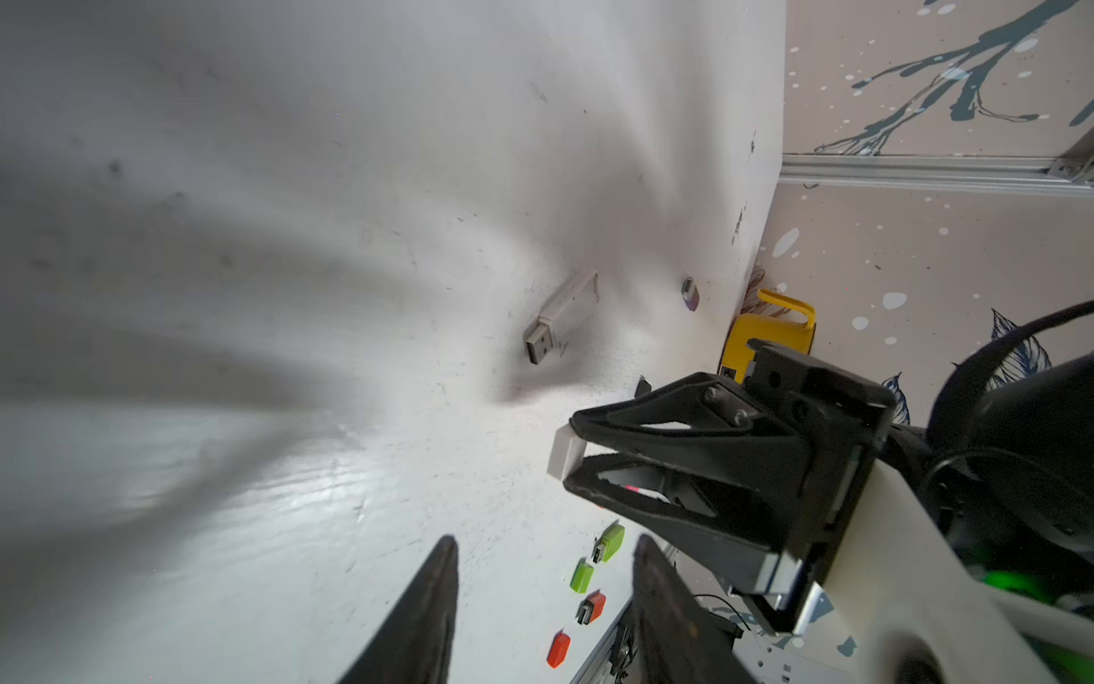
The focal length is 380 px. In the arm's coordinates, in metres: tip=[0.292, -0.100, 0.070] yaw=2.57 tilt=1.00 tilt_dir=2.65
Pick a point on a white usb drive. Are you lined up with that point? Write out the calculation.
White usb drive: at (562, 314)
Where the gripper would land if lowered straight down: (400, 464)
Error right in the image ≈ 0.084 m
Error up in the image ≈ 0.023 m
Image right, in the arm's axes = (cos(yaw), sin(yaw)) = (cos(2.57), sin(2.57)) = (-0.841, 0.541)
Image up, in the arm's axes = (-sin(yaw), cos(yaw)) = (-0.541, -0.841)
Move = error right * image right + error up * image up = 0.084 * (-0.841, 0.541) + 0.023 * (-0.541, -0.841) = (-0.083, 0.026) m
Goal = tip + move = (0.292, -0.100) + (-0.083, 0.026) = (0.209, -0.074) m
Length of the move = sqrt((-0.083)^2 + 0.026^2) = 0.087 m
Lined up (within 0.02 m)? 0.087 >= 0.02, so no
